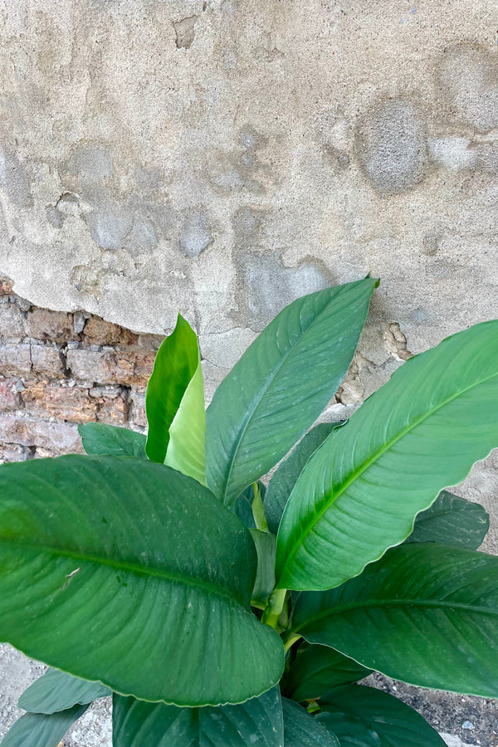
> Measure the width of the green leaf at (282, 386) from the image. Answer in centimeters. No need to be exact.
14 centimeters
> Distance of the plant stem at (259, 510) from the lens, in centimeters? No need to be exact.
107 centimeters
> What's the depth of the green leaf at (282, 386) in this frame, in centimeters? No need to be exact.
103 centimeters
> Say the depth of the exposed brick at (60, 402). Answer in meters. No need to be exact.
1.62 meters
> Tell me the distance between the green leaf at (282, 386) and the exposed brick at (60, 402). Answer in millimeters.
751 millimeters
